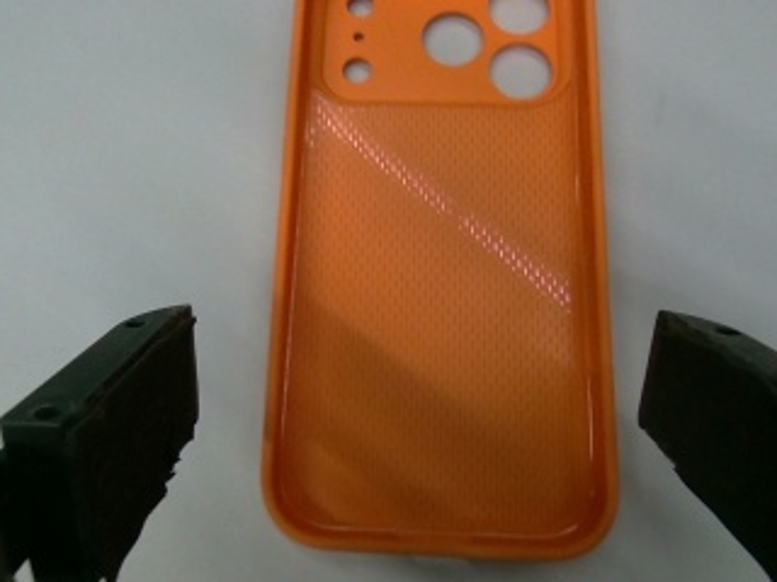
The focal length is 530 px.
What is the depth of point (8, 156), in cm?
14.4
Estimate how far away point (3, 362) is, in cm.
13.1
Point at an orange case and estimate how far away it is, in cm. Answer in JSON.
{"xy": [440, 442], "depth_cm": 11.8}
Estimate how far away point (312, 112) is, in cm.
13.8
